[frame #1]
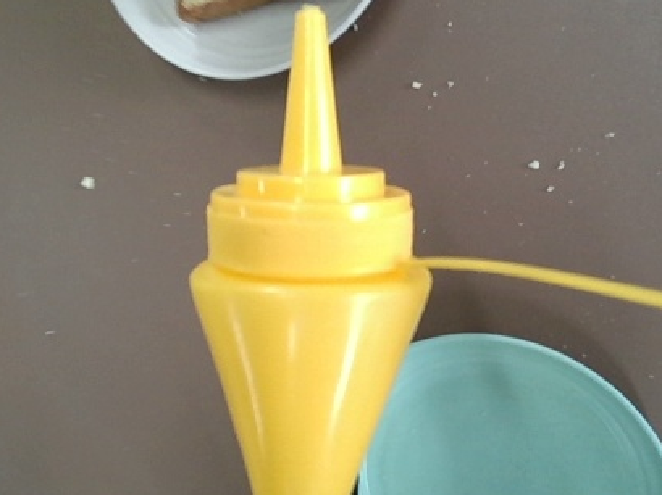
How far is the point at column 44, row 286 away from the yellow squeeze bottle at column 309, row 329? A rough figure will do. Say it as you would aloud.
Seventeen inches.
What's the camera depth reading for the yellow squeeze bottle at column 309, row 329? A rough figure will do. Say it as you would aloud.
Four inches.
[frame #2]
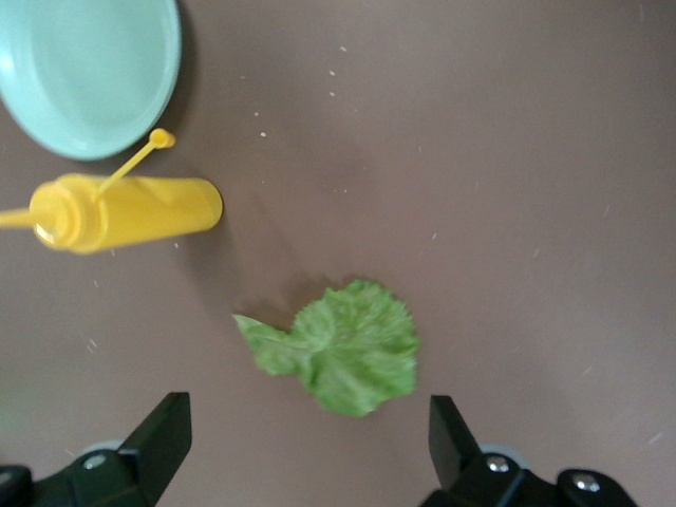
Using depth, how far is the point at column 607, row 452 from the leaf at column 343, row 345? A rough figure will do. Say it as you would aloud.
Nine inches.
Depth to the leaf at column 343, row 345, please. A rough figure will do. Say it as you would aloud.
Fourteen inches.
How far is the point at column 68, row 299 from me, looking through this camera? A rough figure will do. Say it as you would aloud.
Seventeen inches.
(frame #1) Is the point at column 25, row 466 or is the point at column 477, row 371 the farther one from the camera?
The point at column 25, row 466.
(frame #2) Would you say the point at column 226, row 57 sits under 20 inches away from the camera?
Yep.
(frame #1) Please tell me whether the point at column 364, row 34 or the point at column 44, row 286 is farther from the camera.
The point at column 44, row 286.
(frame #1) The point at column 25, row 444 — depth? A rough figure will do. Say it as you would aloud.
Twenty inches.
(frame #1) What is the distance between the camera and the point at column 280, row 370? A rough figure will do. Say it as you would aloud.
Four inches.
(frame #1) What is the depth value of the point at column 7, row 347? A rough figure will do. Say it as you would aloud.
Nineteen inches.
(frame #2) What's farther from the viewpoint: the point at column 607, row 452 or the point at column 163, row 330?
The point at column 163, row 330.
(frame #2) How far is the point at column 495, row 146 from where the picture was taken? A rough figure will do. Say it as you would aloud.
Twelve inches.
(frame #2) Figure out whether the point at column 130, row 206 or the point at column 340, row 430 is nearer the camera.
The point at column 130, row 206.
